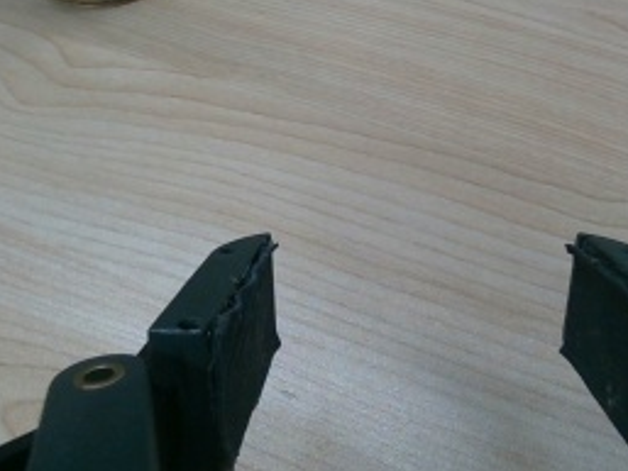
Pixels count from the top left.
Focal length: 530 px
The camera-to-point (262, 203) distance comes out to 17.4 centimeters.
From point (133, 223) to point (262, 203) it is 4.2 centimeters.
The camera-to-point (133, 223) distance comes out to 17.7 centimeters.
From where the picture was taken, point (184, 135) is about 19.7 centimeters away.
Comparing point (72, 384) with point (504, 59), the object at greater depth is point (504, 59).
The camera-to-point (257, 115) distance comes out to 19.7 centimeters.
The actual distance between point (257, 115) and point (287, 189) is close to 3.7 centimeters.
